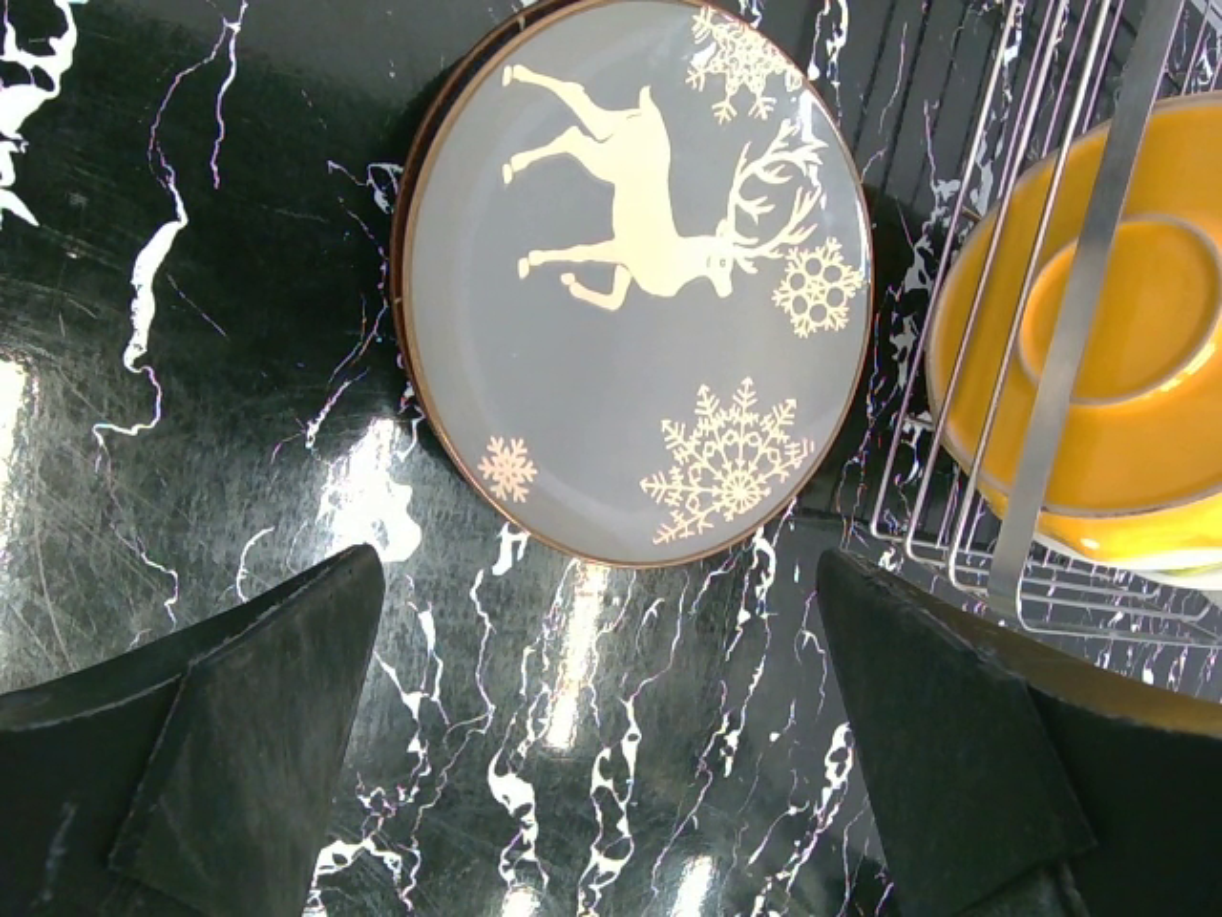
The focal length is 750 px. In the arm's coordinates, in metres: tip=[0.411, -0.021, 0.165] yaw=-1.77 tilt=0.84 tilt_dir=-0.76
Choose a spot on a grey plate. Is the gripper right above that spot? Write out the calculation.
Grey plate: at (638, 237)
Going straight down, the gripper lands at: (397, 450)
Error right in the picture ≈ 0.090 m
Error up in the picture ≈ 0.080 m
Picture right, in the arm's axes = (cos(yaw), sin(yaw)) = (cos(-1.77), sin(-1.77)) = (-0.198, -0.980)
Picture up, in the arm's axes = (-sin(yaw), cos(yaw)) = (0.980, -0.198)
Move = error right × picture right + error up × picture up = 0.090 × (-0.198, -0.980) + 0.080 × (0.980, -0.198) = (0.061, -0.104) m
Goal = tip + move = (0.411, -0.021) + (0.061, -0.104) = (0.472, -0.125) m
Distance to move = √(0.061² + (-0.104)²) = 0.121 m
Lined up (within 0.02 m)? 0.121 ≥ 0.02, so no
